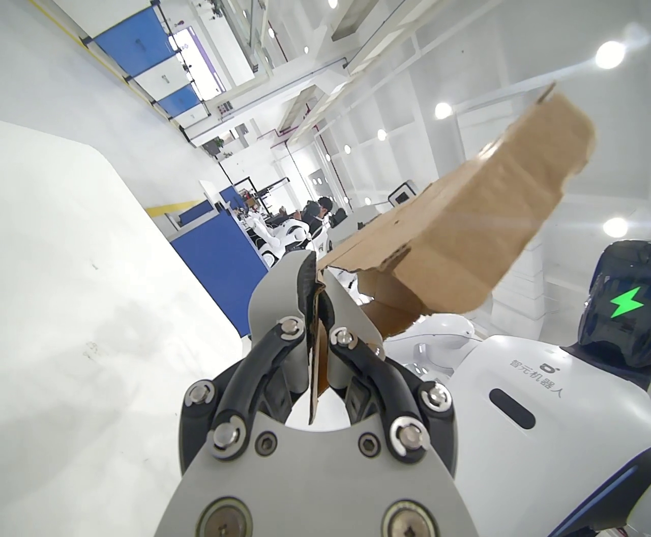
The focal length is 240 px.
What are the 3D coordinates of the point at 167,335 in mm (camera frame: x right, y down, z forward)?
(-257, 104, 411)

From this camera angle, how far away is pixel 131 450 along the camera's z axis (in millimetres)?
239

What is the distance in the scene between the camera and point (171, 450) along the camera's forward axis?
0.285 meters

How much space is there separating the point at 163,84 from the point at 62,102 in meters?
3.183

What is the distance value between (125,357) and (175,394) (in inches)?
3.66

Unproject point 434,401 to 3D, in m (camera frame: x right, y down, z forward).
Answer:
(0.035, 0.038, 0.071)

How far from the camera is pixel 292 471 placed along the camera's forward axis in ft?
0.176

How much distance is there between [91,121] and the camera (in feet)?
6.710

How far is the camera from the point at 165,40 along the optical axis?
3321mm

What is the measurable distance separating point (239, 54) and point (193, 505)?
7.738 m

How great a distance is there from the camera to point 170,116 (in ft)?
16.003

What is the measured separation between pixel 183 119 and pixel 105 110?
3.266 metres

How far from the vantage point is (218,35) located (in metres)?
5.186

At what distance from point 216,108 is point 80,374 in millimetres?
6785

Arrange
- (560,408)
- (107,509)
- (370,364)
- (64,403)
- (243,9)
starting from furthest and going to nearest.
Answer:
1. (243,9)
2. (560,408)
3. (64,403)
4. (107,509)
5. (370,364)

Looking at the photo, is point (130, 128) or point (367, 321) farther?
point (130, 128)

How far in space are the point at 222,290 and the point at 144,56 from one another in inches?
178.86

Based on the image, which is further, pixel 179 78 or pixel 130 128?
pixel 179 78

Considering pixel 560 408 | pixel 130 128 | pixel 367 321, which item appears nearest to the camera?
pixel 367 321

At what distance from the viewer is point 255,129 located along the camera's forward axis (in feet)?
20.901

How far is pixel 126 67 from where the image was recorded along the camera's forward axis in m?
3.366

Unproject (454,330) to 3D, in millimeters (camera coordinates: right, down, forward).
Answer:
(315, 126, 550)

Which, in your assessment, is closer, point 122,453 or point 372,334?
point 372,334
